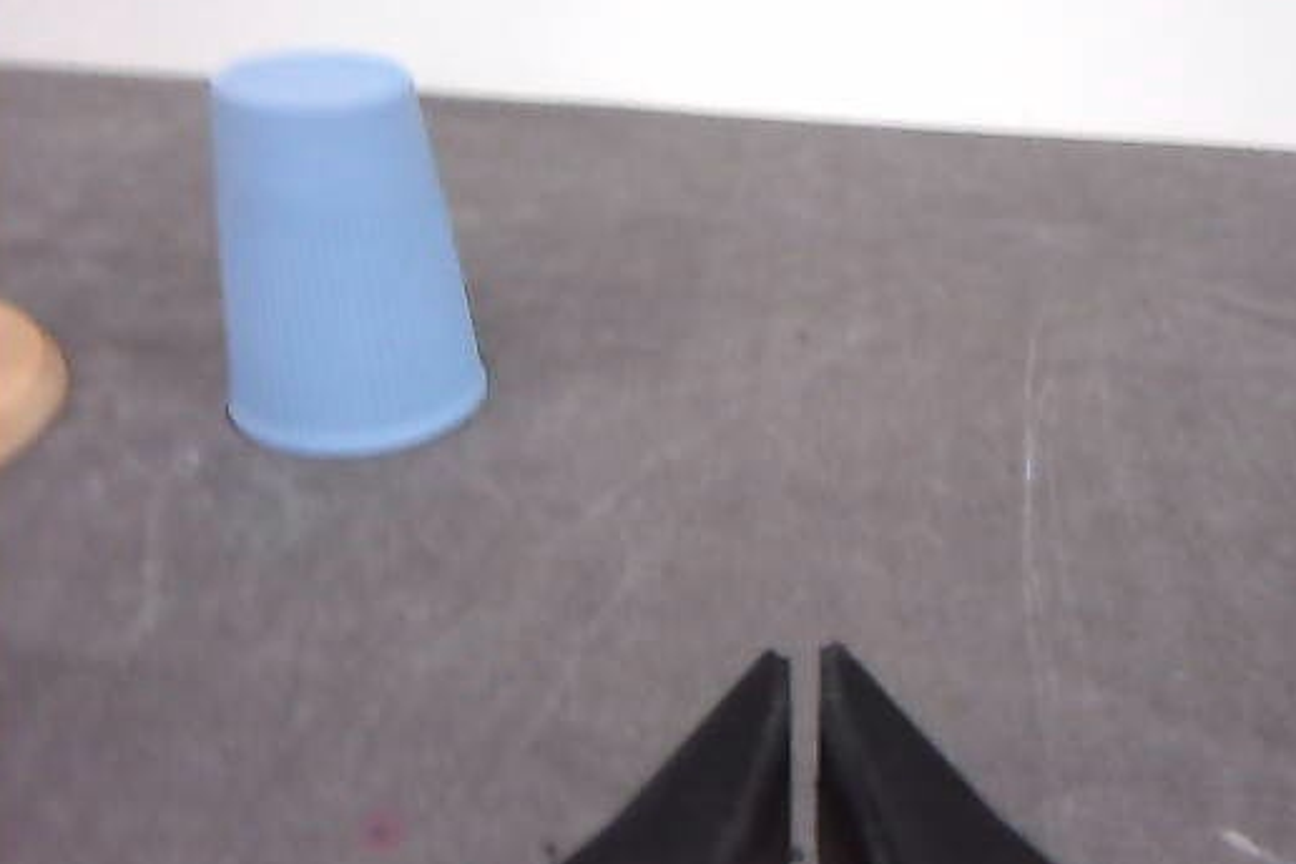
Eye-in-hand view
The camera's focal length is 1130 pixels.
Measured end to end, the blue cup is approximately 0.124 m.
